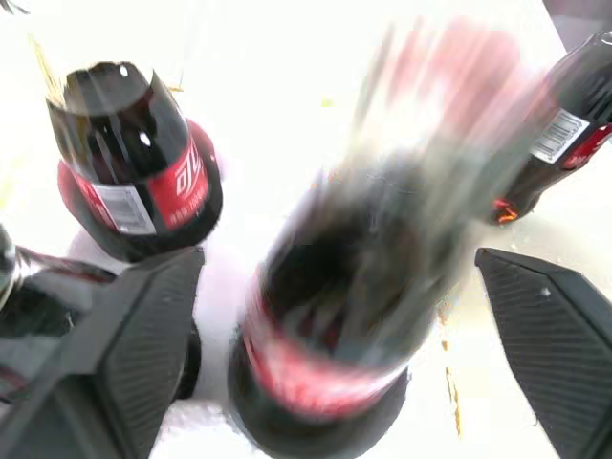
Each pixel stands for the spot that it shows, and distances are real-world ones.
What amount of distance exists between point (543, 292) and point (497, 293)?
15 mm

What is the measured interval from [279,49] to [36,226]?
285mm

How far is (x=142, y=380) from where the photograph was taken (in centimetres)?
6.6

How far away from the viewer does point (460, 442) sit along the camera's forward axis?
21.1 cm

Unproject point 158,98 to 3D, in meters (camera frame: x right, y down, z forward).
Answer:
(-0.056, -0.050, 0.142)

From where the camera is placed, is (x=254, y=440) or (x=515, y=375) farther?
(x=254, y=440)

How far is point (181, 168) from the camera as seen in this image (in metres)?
0.160

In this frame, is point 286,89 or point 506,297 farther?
point 286,89

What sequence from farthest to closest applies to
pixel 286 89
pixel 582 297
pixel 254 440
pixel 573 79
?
1. pixel 286 89
2. pixel 573 79
3. pixel 254 440
4. pixel 582 297

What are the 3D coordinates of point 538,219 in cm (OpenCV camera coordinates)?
(18.4, -0.9, 29.4)

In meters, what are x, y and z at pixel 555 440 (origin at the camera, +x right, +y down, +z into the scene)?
(0.046, 0.039, 0.068)

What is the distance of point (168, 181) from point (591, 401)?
15.0 centimetres

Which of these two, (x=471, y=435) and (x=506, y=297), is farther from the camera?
(x=471, y=435)

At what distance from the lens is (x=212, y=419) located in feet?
0.426

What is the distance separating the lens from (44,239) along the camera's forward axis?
0.160 metres

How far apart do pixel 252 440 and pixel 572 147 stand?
22.7 centimetres

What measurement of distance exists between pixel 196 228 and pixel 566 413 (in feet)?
0.524

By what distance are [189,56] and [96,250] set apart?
0.250 m

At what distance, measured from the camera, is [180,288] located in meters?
0.085

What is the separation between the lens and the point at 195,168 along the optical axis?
17.1 centimetres

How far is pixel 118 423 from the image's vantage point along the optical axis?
0.060 meters

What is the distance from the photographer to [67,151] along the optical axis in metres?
0.142

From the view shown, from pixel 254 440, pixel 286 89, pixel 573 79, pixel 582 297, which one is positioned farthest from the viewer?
pixel 286 89
